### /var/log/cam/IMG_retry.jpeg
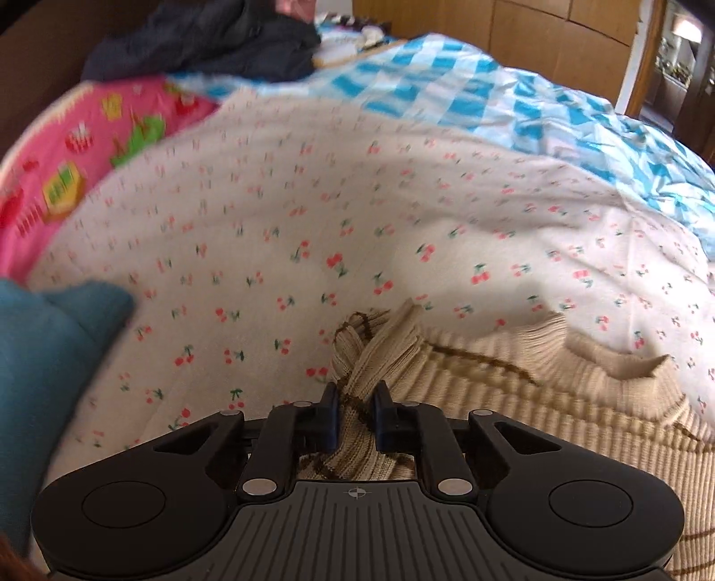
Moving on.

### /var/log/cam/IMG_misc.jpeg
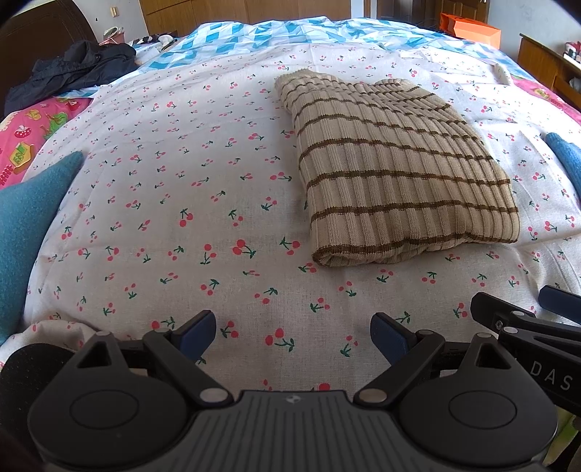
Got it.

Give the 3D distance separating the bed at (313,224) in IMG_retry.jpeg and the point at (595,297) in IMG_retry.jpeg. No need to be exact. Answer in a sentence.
The estimated distance from the point at (595,297) in IMG_retry.jpeg to the bed at (313,224) in IMG_retry.jpeg is 238 millimetres.
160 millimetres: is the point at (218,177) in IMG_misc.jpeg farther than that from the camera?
Yep.
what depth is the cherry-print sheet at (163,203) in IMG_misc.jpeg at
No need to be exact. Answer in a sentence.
From the lens, the cherry-print sheet at (163,203) in IMG_misc.jpeg is about 234 millimetres away.
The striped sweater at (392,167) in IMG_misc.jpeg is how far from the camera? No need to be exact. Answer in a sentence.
The striped sweater at (392,167) in IMG_misc.jpeg sits 178 millimetres from the camera.
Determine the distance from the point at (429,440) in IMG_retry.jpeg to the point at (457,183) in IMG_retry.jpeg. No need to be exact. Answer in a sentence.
The point at (429,440) in IMG_retry.jpeg and the point at (457,183) in IMG_retry.jpeg are 303 millimetres apart.
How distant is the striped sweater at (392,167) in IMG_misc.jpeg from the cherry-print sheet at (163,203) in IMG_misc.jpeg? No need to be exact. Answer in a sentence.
distance from the cherry-print sheet at (163,203) in IMG_misc.jpeg to the striped sweater at (392,167) in IMG_misc.jpeg is roughly 202 millimetres
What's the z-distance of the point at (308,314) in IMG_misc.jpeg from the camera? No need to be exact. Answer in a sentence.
Along the camera's viewing axis, the point at (308,314) in IMG_misc.jpeg is 161 millimetres out.
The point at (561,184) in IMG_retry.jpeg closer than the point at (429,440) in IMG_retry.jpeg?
Nope.
